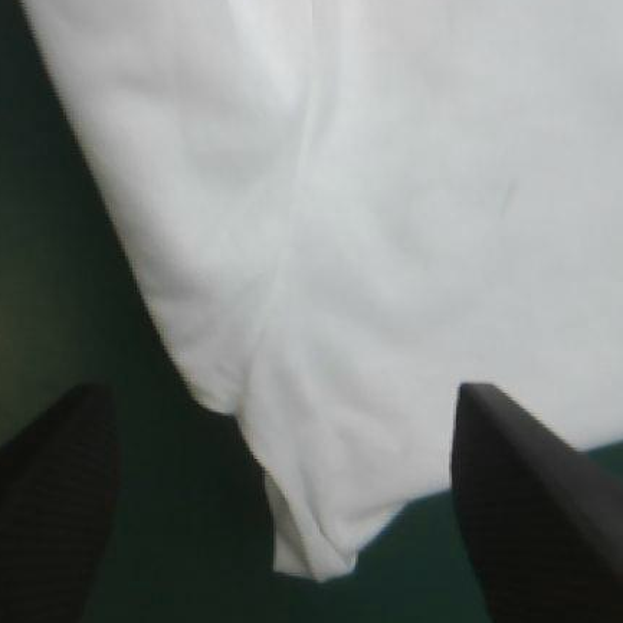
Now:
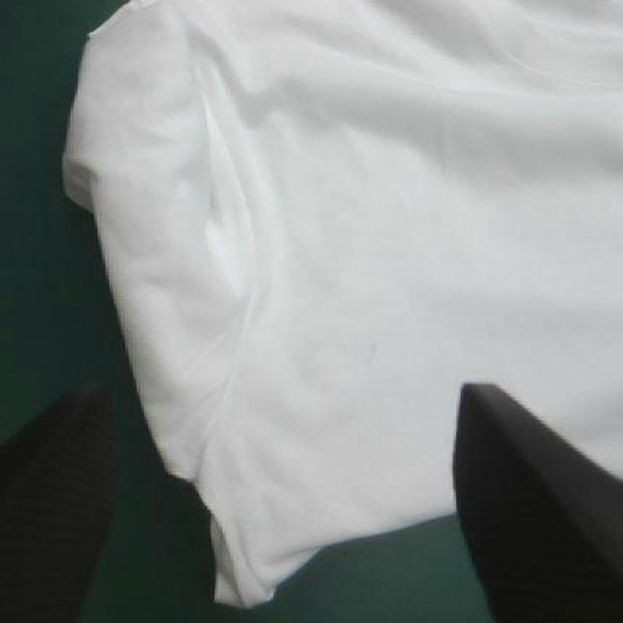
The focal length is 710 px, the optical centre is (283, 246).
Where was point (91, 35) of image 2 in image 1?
out of view
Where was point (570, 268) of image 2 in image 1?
out of view
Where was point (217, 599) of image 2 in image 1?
[279, 568]
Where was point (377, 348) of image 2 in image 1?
[521, 191]
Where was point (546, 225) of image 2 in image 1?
out of view
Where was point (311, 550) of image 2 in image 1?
[409, 500]
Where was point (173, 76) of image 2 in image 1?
out of view
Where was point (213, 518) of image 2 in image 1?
[268, 473]
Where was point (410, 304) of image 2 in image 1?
[581, 113]
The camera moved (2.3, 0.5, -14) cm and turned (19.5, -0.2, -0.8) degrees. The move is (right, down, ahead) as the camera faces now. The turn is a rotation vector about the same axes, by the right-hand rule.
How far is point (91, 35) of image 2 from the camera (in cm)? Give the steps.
Match in image 1: out of view, so can't triangulate
Depth by eye ≈ 35.7 cm
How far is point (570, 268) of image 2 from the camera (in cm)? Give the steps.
Match in image 1: out of view, so can't triangulate
Depth by eye ≈ 35.0 cm
